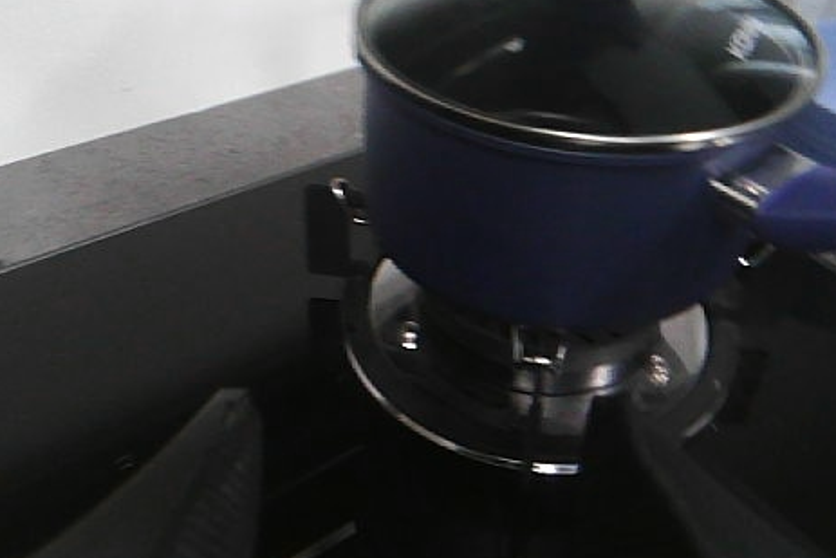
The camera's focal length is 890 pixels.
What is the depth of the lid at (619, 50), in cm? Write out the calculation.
Real size ≈ 16.0 cm
Endpoints: (359, 28), (817, 68)
Size in pixels = √((817 − 359)² + (68 − 28)²) = 460 px
Depth = focal length × real size ÷ size in pixels = 890 × 16.0 ÷ 460 = 31.0 cm
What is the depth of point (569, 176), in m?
0.271
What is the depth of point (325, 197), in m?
0.388
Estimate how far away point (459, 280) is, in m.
0.315
